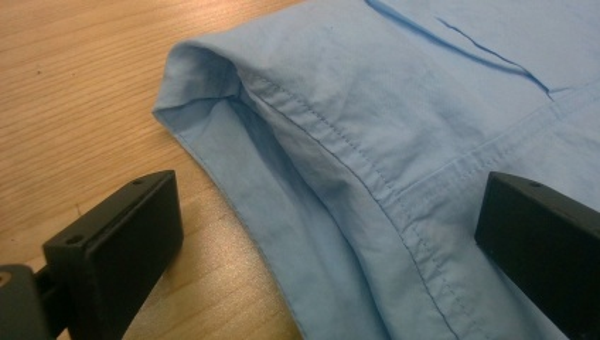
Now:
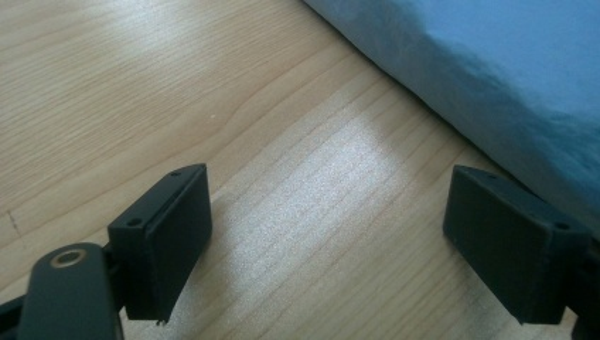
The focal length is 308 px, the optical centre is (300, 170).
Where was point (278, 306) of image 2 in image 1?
out of view
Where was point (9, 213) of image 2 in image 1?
[77, 206]
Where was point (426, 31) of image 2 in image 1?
moved
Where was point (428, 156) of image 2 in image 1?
hidden
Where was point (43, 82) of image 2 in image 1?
[122, 67]
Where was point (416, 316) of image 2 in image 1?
out of view
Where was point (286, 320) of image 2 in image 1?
out of view
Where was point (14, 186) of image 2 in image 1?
[85, 177]
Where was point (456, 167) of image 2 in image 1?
on the gripper
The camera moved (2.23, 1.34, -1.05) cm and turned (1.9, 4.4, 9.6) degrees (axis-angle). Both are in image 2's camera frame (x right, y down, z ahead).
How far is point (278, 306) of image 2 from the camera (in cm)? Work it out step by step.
Same point in image 1: out of view, so can't triangulate
Estimated depth ≈ 9.3 cm
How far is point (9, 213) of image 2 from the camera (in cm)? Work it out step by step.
Same point in image 1: (77, 206)
Lens distortion: small
Corrected for the turn = (77, 206) rotated by (-1.9, -4.4, -9.6) degrees = (48, 260)
Parallax in y = 260 - 213 = 47 px
Pixels from centre = 260 - 170 = 90 px
Depth = (focal length * move down - pixels from centre * move ahead) / parallax = (308 * 1.34 - 90 * (-1.05)) / 47 = (412.72 - (-94.5)) / 47 = 507.22 / 47 = 10.8 cm
